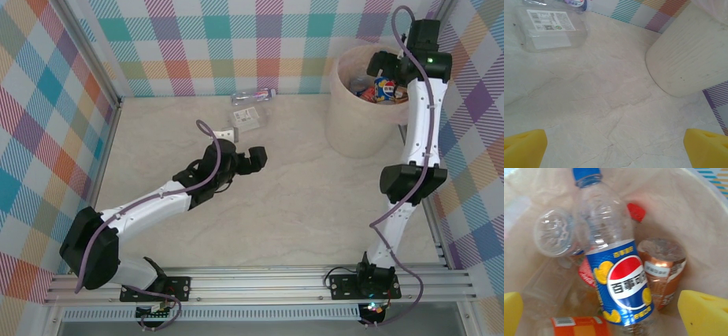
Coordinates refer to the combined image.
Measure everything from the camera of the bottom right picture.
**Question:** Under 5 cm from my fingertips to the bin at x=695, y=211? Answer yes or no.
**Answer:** No

